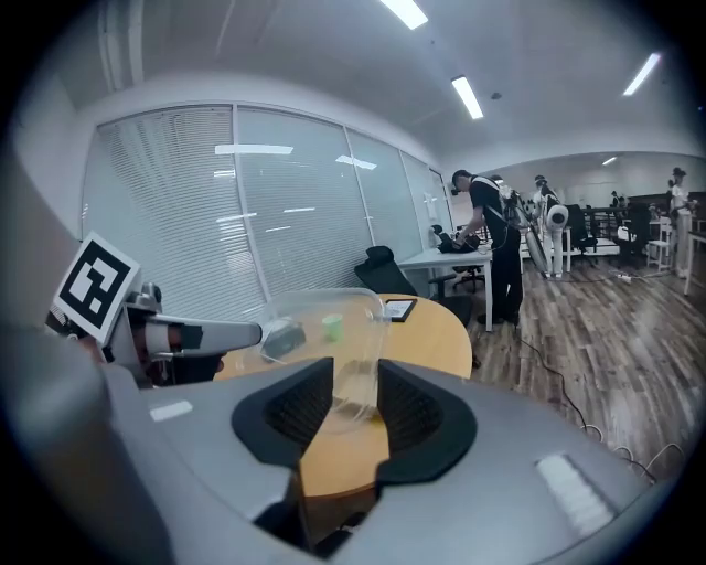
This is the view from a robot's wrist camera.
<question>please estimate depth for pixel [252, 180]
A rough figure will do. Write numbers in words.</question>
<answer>ninety-one centimetres</answer>
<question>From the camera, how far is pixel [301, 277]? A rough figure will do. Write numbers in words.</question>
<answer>one hundred seventeen centimetres</answer>
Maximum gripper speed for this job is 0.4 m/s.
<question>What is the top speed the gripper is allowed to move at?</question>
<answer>The gripper may move at up to 0.4 m/s.</answer>
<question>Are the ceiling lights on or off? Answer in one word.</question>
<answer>On</answer>
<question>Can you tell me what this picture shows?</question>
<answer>A gripper holds a clear plastic item over a round wooden table in a large room, with people working in the background.</answer>
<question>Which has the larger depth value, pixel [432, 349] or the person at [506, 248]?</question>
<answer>the person at [506, 248]</answer>
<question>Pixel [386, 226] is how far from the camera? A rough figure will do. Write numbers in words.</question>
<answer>one hundred eighty-three centimetres</answer>
